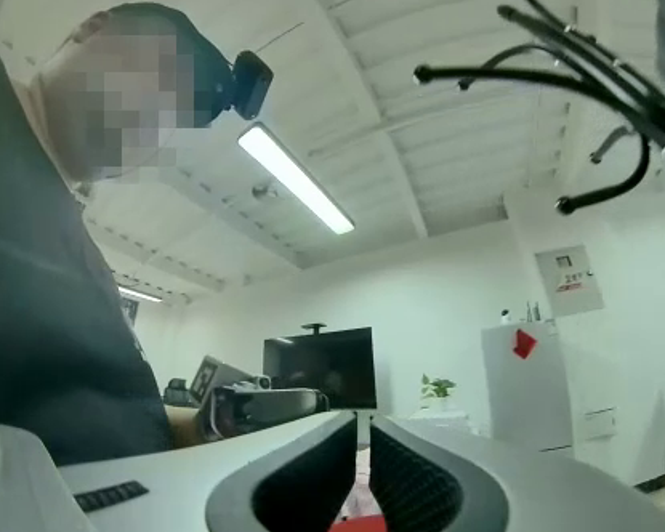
[request] Please report the distance between the lens and the spot at (x=409, y=154).
[reply] 6.0 feet
[request] Estimate how far from the lens the spot at (x=186, y=311) is.
[reply] 15.3 feet
[request] camera to the spot at (x=213, y=218) longer than camera to the spot at (x=503, y=295)?
[reply] Yes
